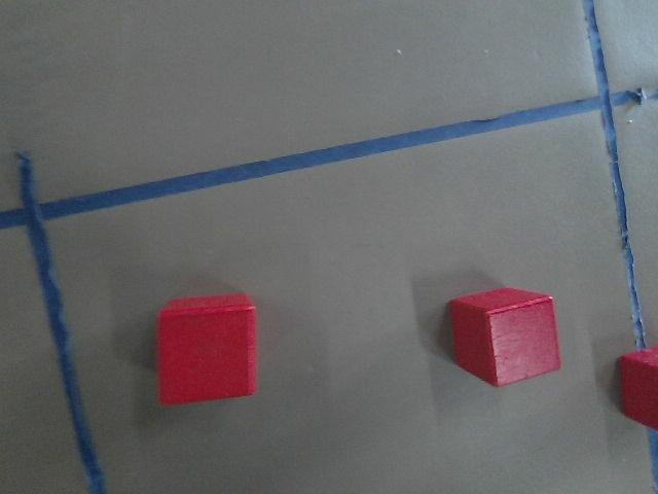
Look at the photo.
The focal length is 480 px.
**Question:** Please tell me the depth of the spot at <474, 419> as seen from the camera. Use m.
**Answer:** 0.348

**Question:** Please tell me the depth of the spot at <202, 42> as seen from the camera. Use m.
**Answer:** 0.294

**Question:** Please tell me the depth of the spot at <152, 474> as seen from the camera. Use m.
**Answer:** 0.297

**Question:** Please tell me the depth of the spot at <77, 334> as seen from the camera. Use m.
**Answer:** 0.283

